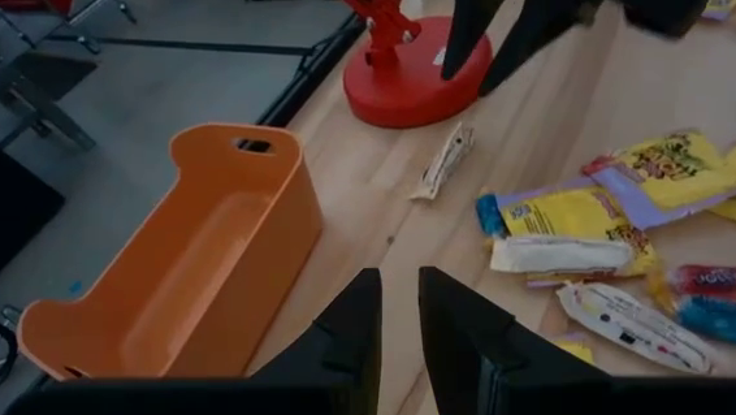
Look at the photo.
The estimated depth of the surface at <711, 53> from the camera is 34.0 centimeters.
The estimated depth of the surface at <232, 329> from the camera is 25.7 centimeters.
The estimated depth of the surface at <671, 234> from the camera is 26.1 centimeters.
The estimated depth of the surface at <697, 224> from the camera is 26.0 centimeters.
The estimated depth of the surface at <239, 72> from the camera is 229.9 centimeters.
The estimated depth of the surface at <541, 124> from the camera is 34.8 centimeters.
